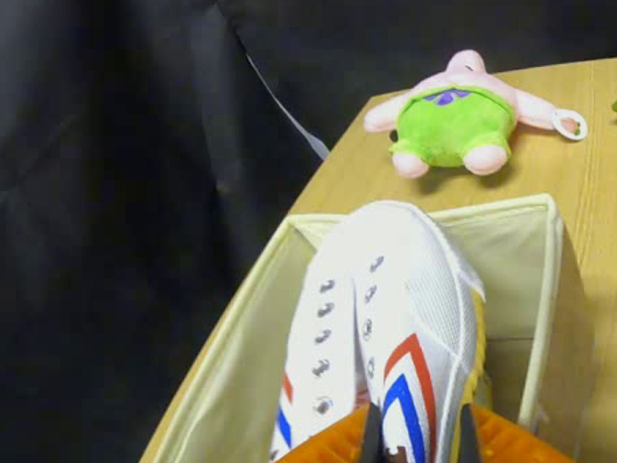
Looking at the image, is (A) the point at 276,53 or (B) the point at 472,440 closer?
(B) the point at 472,440

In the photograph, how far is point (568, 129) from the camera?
42.8cm

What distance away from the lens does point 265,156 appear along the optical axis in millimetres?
1057

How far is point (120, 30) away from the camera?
809mm

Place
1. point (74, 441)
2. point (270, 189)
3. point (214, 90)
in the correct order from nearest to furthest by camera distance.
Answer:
1. point (74, 441)
2. point (214, 90)
3. point (270, 189)

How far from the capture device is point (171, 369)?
35.73 inches

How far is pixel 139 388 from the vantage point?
85.4 centimetres

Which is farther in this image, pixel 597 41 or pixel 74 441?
pixel 74 441

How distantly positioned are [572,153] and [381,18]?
0.534m

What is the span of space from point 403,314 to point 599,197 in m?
0.317

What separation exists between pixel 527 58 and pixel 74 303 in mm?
975

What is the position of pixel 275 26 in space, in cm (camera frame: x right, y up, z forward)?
(-9.9, 50.9, 89.4)

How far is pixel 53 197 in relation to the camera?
750 millimetres

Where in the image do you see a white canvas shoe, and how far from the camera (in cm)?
(388, 324), 15.8 cm

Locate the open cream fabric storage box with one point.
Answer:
(539,268)

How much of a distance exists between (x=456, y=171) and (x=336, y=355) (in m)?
0.402

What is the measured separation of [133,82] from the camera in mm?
849

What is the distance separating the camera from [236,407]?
0.860ft

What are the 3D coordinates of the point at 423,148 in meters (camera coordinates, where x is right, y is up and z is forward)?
(0.120, 0.103, 0.460)
